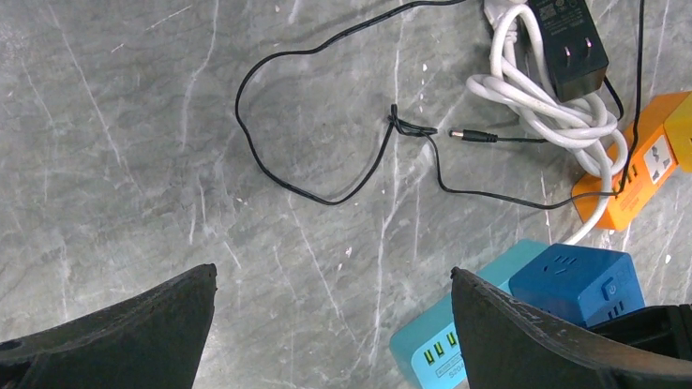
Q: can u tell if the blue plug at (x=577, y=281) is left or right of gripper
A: From what I can see, right.
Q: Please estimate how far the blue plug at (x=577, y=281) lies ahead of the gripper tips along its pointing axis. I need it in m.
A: Estimated 0.065 m.
